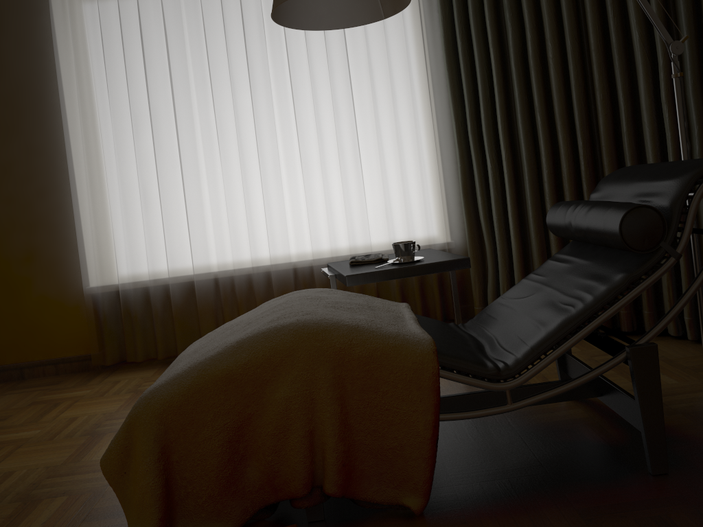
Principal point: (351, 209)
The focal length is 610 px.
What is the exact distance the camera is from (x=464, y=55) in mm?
3188

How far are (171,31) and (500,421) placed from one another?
260 centimetres

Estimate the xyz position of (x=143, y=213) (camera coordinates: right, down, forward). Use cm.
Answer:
(-114, 3, 333)

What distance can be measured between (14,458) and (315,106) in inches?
84.0

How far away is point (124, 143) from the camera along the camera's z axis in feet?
11.0

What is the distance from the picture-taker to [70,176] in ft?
11.0

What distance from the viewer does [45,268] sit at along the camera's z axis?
344cm

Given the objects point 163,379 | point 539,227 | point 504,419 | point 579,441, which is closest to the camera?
point 163,379

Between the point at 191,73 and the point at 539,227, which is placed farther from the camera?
the point at 191,73

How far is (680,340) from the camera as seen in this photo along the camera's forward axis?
8.80 ft

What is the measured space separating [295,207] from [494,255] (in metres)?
1.12

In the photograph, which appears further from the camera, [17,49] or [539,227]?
[17,49]

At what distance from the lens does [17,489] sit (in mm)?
1971

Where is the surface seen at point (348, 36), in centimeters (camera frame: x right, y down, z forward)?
(-2, -96, 339)

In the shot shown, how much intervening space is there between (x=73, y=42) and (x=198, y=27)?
684 mm

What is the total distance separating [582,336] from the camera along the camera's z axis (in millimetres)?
1581

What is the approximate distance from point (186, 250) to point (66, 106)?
3.38 ft

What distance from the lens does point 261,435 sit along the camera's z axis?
60.7 inches

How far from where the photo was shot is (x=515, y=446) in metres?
1.84

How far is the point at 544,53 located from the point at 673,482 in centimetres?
205

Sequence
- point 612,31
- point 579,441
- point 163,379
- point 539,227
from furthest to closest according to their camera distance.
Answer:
point 539,227
point 612,31
point 579,441
point 163,379

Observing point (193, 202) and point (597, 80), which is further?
point (193, 202)

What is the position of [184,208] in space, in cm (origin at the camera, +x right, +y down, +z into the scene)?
(-94, 0, 339)
